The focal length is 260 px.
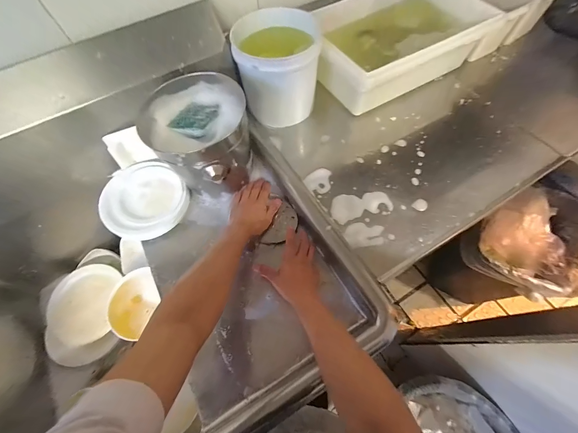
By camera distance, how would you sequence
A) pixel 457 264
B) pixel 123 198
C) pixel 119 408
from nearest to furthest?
1. pixel 119 408
2. pixel 123 198
3. pixel 457 264

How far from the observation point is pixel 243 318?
1.692 ft

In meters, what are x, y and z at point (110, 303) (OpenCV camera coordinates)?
(-0.489, 0.237, 0.715)

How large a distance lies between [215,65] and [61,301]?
793mm

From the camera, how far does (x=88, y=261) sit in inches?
32.57

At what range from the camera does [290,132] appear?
0.669 meters

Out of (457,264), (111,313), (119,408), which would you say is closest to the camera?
(119,408)

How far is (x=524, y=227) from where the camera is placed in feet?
3.025

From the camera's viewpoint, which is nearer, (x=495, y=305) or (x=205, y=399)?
(x=205, y=399)

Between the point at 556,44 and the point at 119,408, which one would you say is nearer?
the point at 119,408

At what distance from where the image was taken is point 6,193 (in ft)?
1.945

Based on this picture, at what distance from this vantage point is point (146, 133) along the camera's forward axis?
0.512 meters

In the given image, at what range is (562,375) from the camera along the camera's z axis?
0.644m

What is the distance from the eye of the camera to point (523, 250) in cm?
91.3

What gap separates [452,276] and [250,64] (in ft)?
3.933

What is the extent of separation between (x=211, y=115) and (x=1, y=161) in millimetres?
423

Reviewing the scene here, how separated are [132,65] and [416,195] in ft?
2.303

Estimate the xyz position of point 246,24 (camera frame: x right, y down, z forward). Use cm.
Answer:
(-9.2, -41.6, 56.5)

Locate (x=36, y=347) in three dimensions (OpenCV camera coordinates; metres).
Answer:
(-0.740, 0.386, 0.768)

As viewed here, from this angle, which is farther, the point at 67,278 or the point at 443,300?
the point at 443,300

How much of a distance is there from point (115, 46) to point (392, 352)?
1369 millimetres

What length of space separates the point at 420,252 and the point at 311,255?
0.209 metres

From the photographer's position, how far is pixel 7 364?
2.346ft
